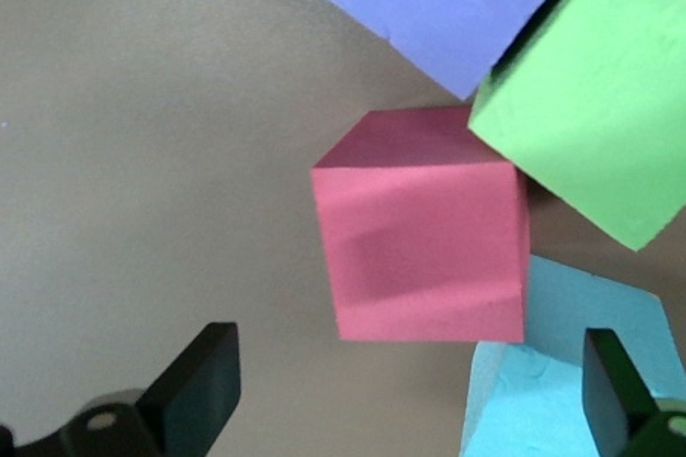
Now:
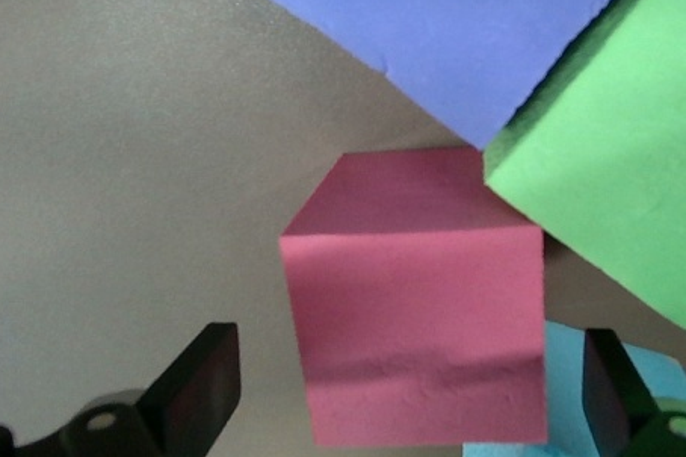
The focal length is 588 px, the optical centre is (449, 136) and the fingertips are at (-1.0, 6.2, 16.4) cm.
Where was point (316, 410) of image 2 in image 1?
[340, 309]
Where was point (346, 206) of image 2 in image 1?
[366, 148]
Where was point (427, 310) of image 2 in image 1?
[426, 229]
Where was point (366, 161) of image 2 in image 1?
[386, 116]
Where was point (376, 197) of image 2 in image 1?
[389, 142]
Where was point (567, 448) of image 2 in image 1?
[541, 348]
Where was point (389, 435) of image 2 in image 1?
[397, 331]
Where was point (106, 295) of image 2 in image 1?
[179, 228]
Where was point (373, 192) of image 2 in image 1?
[388, 139]
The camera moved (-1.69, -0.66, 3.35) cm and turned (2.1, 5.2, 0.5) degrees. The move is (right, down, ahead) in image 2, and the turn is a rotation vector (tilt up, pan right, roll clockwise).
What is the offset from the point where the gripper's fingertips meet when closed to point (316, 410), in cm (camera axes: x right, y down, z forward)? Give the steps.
Match in image 1: (340, 309)
Lens distortion: small
Without the rotation = (340, 309) rotated by (-2.1, -5.2, -0.5) degrees = (284, 338)
Shift in y = 338 - 410 = -72 px
Pixels from centre = 338 - 136 = 202 px
Depth = (focal length · move down - pixels from centre · move ahead) / shift = (588 · (-0.66) - 202 · 3.35) / (-72) = (-388.08 - 676.7) / (-72) = -1064.78 / (-72) = 14.8 cm
Right of the camera = (x - centre x) · depth / focal length = (316 - 449) · 14.8 / 588 = -3.3 cm
Down from the camera = (y - centre y) · depth / focal length = (410 - 136) · 14.8 / 588 = 6.9 cm
From the fingertips = (right, down, depth) - fingertips = (-3.3, 6.9, 14.8) - (-1.0, 6.2, 16.4) = (-2.3, 0.7, -1.6) cm
Between the fingers? maybe
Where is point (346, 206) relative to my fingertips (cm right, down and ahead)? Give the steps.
Match in image 1: (366, 148)
Lens distortion: small
Without the rotation = (366, 148) rotated by (-2.1, -5.2, -0.5) degrees = (311, 171)
Shift in x = 311 - 346 = -35 px
Pixels from centre = 311 - 449 = -138 px
Depth = (focal length · move right - pixels from centre · move ahead) / shift = (588 · (-1.69) - (-138) · 3.35) / (-35) = (-993.72 - (-462.3)) / (-35) = -531.42 / (-35) = 15.2 cm
Right of the camera = (x - centre x) · depth / focal length = (346 - 449) · 15.2 / 588 = -2.7 cm
Down from the camera = (y - centre y) · depth / focal length = (206 - 136) · 15.2 / 588 = 1.8 cm
From the fingertips = (right, down, depth) - fingertips = (-2.7, 1.8, 15.2) - (-1.0, 6.2, 16.4) = (-1.7, -4.4, -1.2) cm
Between the fingers? no
